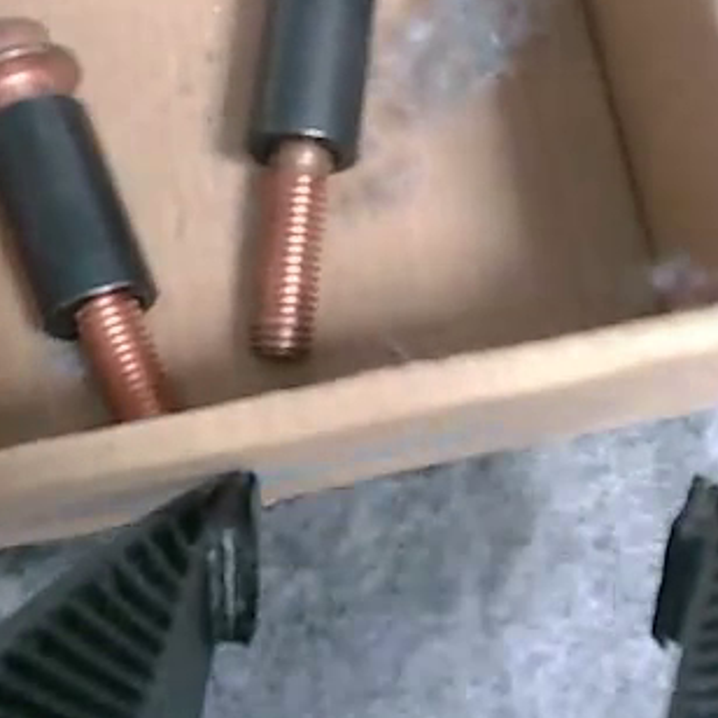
- Measure the copper bolt at pixel (294, 185) for me, longest side. Tell me briefly.
- The actual length of the copper bolt at pixel (294, 185) is close to 1.3 inches.
